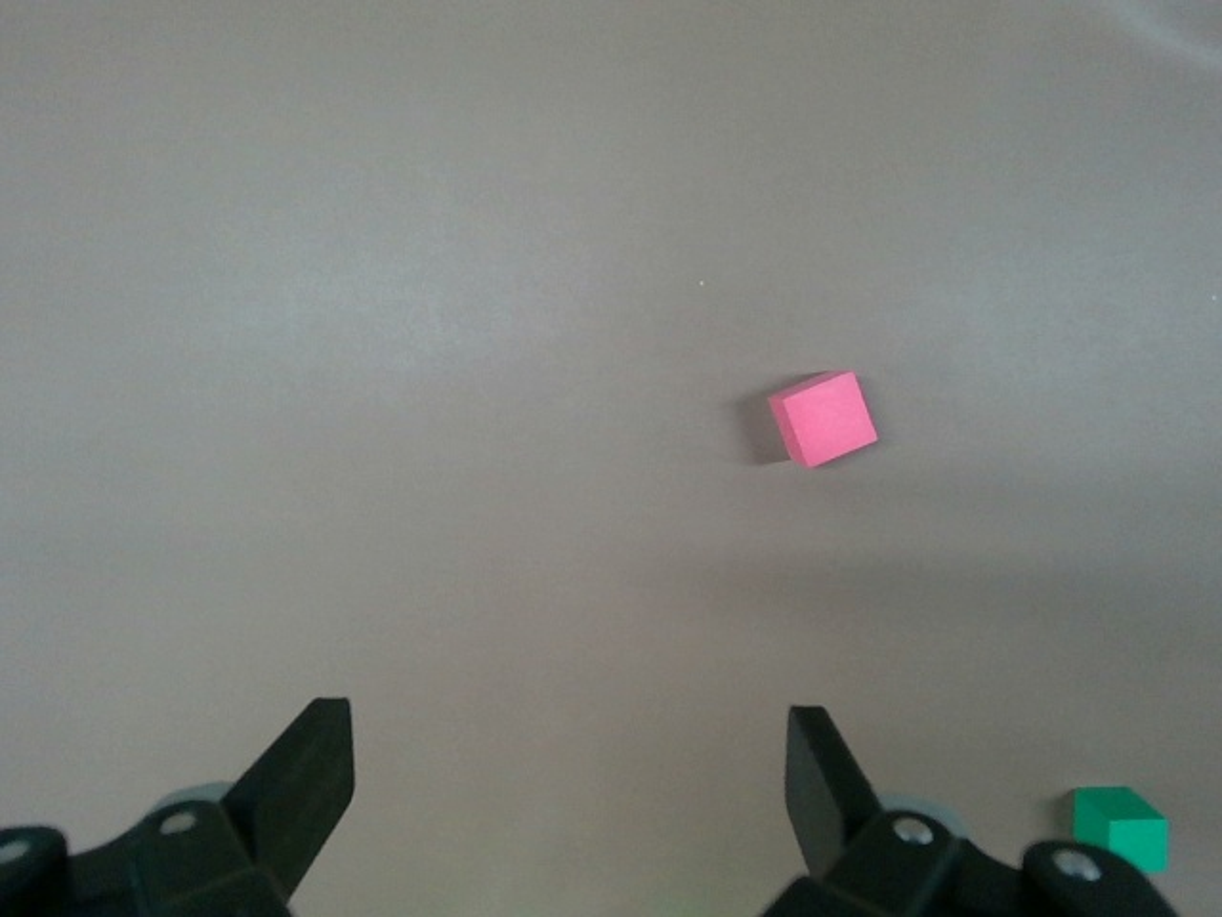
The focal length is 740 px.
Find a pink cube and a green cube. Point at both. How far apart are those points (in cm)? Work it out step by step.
Pink cube: at (825, 421), depth ≈ 58.1 cm
Green cube: at (1114, 820), depth ≈ 63.9 cm
Difference across the image ≈ 43.7 cm
Depth difference = 63.9 − 58.1 = 5.8 cm
Straight-line distance = √(difference across the image² + depth difference²) = √(43.7² + 5.8²) = 44.1 cm
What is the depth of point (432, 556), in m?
0.655
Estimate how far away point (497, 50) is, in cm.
60.0
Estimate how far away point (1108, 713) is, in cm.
66.6
